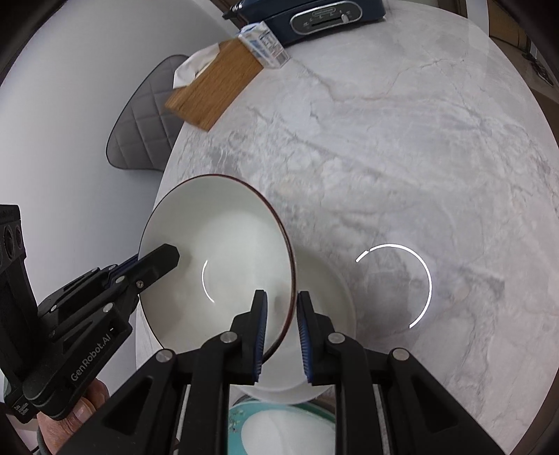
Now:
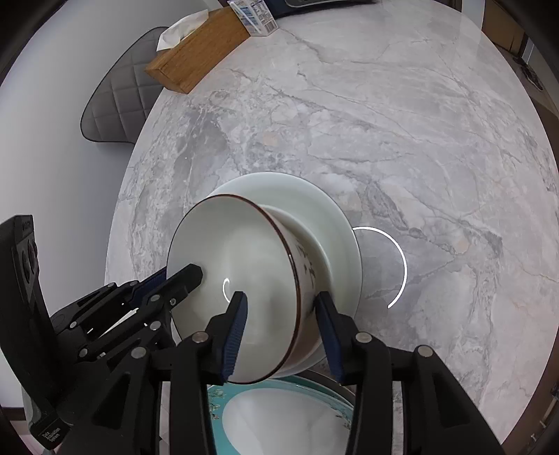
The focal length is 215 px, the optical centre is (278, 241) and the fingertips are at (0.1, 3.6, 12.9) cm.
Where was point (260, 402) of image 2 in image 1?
[277, 423]
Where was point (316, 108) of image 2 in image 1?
[328, 156]
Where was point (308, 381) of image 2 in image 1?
[318, 409]
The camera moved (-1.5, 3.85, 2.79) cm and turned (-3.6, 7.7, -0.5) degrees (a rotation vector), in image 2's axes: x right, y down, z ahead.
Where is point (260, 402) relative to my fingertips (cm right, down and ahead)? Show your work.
Match in image 1: (277, 423)
Lens distortion: too large to triangulate
Depth by eye: about 19.0 cm
Right of the camera: about -2.0 cm
Down from the camera: about 18.0 cm
From the fingertips = (right, down, depth) - fingertips = (-2.0, 18.0, 19.0) - (0.1, 3.6, 12.9) = (-2.1, 14.4, 6.1) cm
If I closed now, would that point be between the fingertips? no
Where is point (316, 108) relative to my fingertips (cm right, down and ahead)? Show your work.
Match in image 1: (328, 156)
Lens distortion: too large to triangulate
Depth by eye: about 22.2 cm
Right of the camera: about 4.5 cm
Down from the camera: about -16.1 cm
From the fingertips = (right, down, depth) - fingertips = (4.5, -16.1, 22.2) - (0.1, 3.6, 12.9) = (4.4, -19.7, 9.3) cm
If I closed now, would that point be between the fingertips? no
